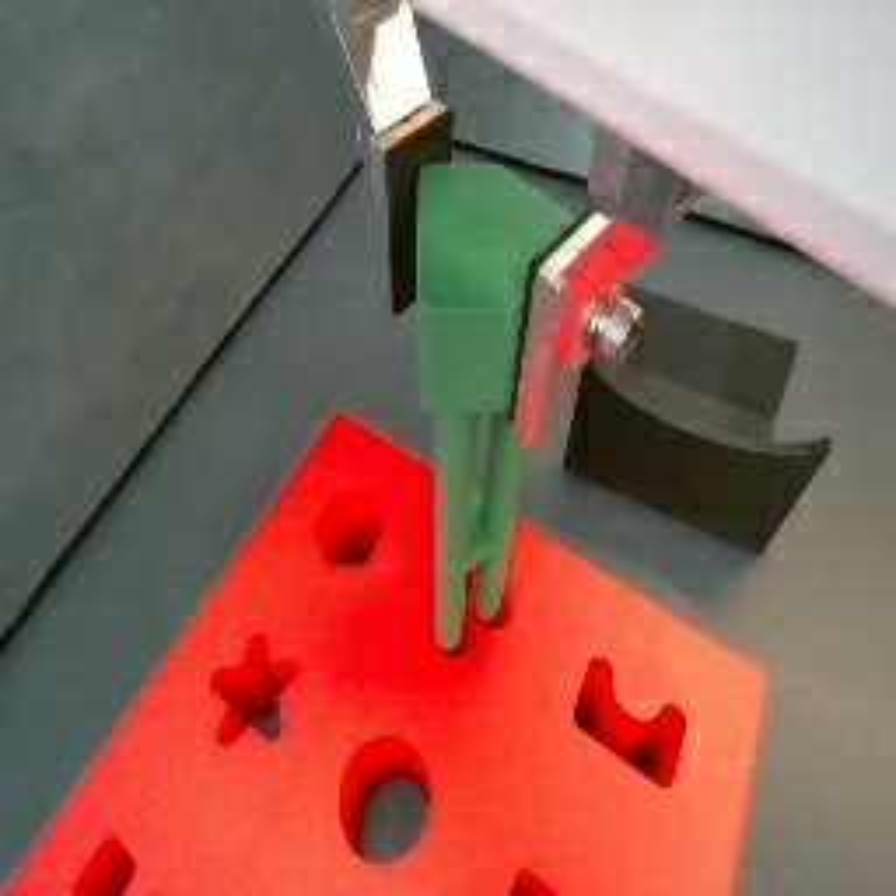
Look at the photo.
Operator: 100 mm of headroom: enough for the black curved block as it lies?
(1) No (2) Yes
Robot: (2)
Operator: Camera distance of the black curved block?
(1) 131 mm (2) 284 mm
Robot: (2)
